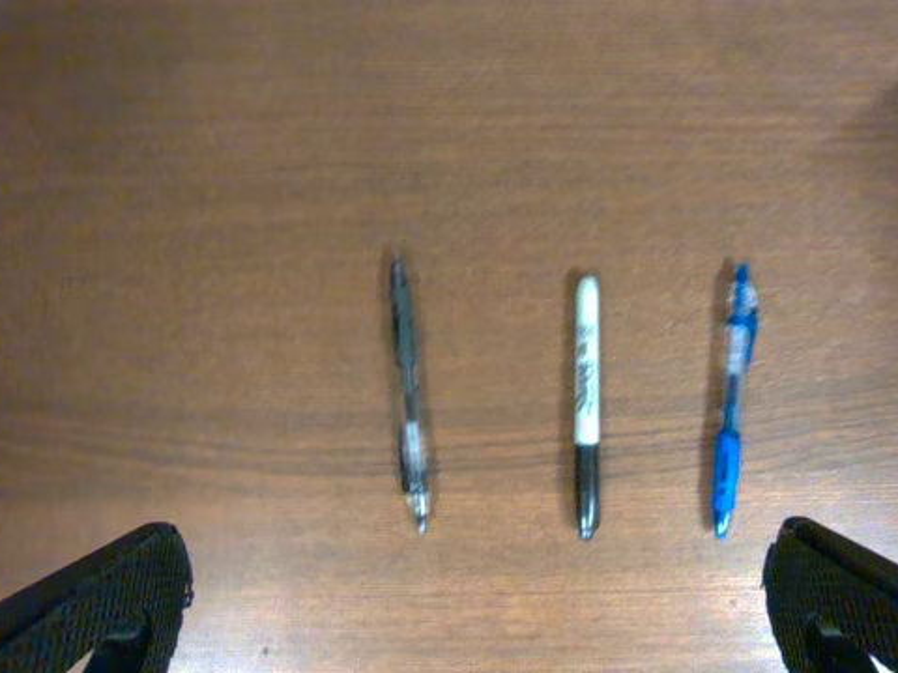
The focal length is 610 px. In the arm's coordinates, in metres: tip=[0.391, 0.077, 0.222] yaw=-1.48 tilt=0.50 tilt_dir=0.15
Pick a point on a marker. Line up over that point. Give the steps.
Marker: pixel (586, 429)
Going straight down, the gripper lands at: (492, 420)
Error right in the image ≈ 0.049 m
Error up in the image ≈ -0.002 m
Image right, in the arm's axes = (cos(yaw), sin(yaw)) = (cos(-1.48), sin(-1.48)) = (0.091, -0.996)
Image up, in the arm's axes = (-sin(yaw), cos(yaw)) = (0.996, 0.091)
Move = error right × image right + error up × image up = 0.049 × (0.091, -0.996) + (-0.002) × (0.996, 0.091) = (0.002, -0.049) m
Goal = tip + move = (0.391, 0.077) + (0.002, -0.049) = (0.393, 0.028) m
Distance to move = √(0.002² + (-0.049)²) = 0.049 m
Lined up already (within 0.02 m)? 0.049 ≥ 0.02, so no
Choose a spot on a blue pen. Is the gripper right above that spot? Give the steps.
Blue pen: pixel (745, 300)
Going straight down, the gripper lands at: (492, 420)
Error right in the image ≈ 0.132 m
Error up in the image ≈ 0.065 m
Image right, in the arm's axes = (cos(yaw), sin(yaw)) = (cos(-1.48), sin(-1.48)) = (0.091, -0.996)
Image up, in the arm's axes = (-sin(yaw), cos(yaw)) = (0.996, 0.091)
Move = error right × image right + error up × image up = 0.132 × (0.091, -0.996) + 0.065 × (0.996, 0.091) = (0.077, -0.126) m
Goal = tip + move = (0.391, 0.077) + (0.077, -0.126) = (0.468, -0.049) m
Distance to move = √(0.077² + (-0.126)²) = 0.148 m
Lined up (within 0.02 m)? 0.148 ≥ 0.02, so no
